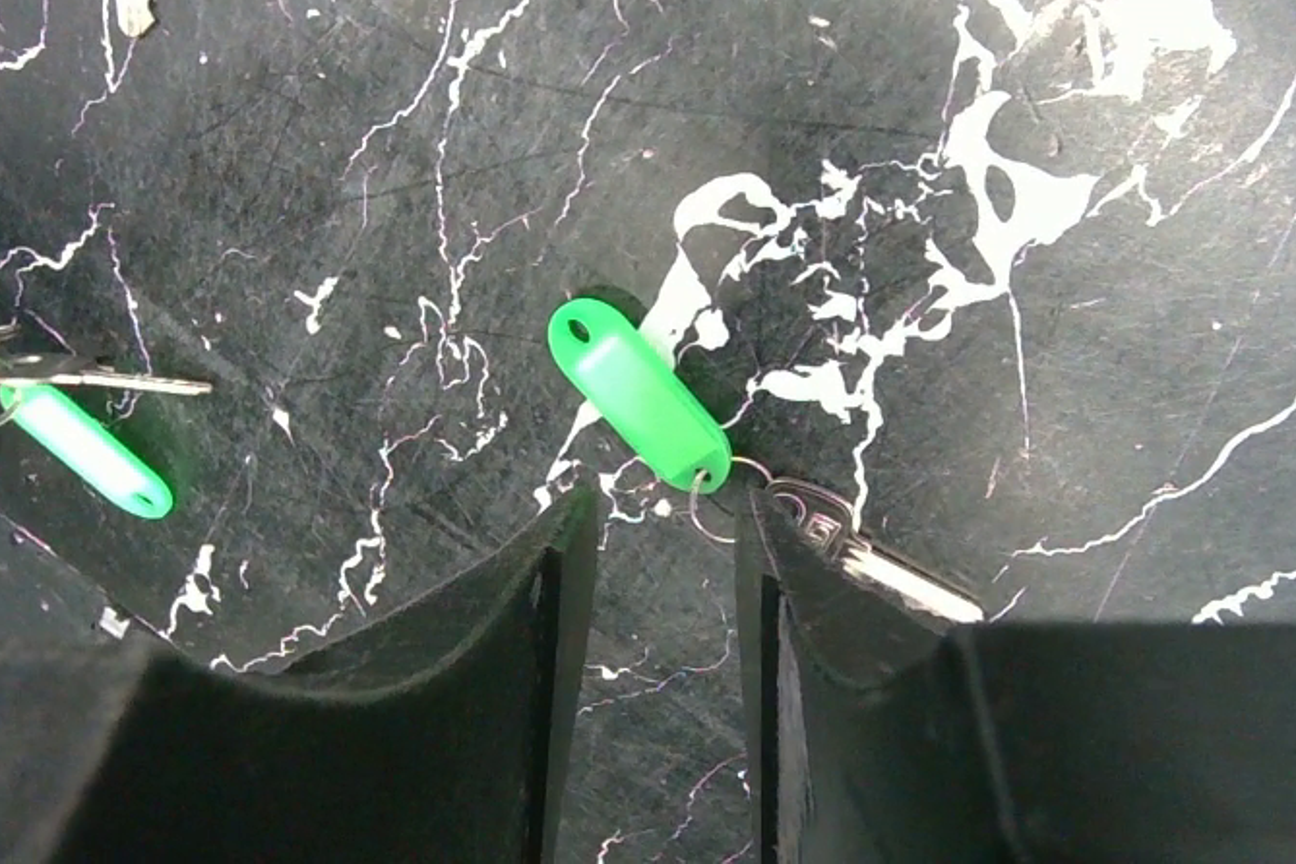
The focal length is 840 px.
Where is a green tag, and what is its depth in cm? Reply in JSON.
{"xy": [609, 361], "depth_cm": 16.4}
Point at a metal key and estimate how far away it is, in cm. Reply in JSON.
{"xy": [33, 369], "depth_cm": 20.6}
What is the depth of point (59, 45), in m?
0.182
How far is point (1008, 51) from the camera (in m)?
0.138
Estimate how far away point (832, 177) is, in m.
0.153
